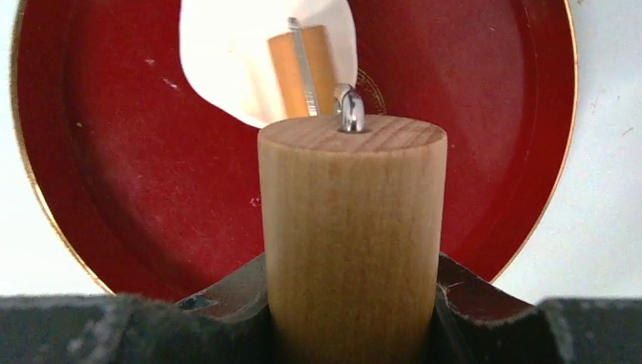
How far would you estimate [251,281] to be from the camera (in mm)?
88

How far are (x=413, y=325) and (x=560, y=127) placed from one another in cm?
22.7

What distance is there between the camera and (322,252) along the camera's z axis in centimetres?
6.7

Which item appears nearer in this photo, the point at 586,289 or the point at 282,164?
the point at 282,164

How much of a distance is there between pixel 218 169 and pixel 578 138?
246mm

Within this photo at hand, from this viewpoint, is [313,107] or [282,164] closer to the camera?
[282,164]

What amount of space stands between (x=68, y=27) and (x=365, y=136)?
203 millimetres

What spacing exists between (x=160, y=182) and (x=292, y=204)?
191 mm

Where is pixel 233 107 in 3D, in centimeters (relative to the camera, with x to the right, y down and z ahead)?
(-4.8, -4.1, 23.1)

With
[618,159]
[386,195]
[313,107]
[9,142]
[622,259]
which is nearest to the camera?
[386,195]

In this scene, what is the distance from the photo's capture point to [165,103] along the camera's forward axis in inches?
8.94

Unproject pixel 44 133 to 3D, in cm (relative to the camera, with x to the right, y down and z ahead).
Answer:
(-13.5, -2.4, 21.1)

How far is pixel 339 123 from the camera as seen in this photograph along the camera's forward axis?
81mm

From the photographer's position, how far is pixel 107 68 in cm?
21.8

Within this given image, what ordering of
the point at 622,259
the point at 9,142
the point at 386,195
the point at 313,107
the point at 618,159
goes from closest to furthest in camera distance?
the point at 386,195
the point at 313,107
the point at 9,142
the point at 618,159
the point at 622,259

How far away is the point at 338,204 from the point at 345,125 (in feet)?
0.06

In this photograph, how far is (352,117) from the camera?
7.7cm

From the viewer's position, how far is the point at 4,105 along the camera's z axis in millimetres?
220

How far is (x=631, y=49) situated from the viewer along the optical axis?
264 mm

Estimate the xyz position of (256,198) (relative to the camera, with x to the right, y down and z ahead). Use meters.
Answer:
(-0.038, 0.010, 0.251)

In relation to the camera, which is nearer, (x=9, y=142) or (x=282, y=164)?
(x=282, y=164)

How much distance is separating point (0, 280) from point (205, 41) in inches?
7.03

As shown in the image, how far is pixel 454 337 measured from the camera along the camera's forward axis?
64 millimetres
